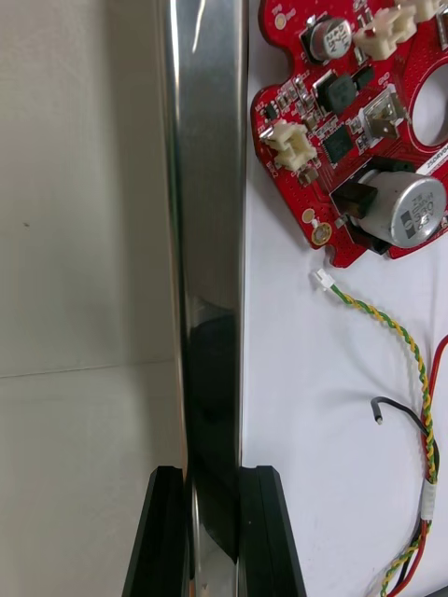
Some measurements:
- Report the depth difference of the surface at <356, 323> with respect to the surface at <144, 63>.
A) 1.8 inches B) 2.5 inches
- A
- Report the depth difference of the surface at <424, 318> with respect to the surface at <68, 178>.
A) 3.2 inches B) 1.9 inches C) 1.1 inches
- B
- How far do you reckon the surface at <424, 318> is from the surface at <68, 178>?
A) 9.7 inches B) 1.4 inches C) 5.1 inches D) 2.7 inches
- C
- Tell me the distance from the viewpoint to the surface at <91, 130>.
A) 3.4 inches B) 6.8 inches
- A
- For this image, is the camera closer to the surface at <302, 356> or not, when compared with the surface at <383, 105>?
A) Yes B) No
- B
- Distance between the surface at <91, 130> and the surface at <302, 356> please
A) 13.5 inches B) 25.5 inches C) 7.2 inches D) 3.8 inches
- D
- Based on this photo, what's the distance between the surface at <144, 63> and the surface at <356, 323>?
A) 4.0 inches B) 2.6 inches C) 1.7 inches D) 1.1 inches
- A
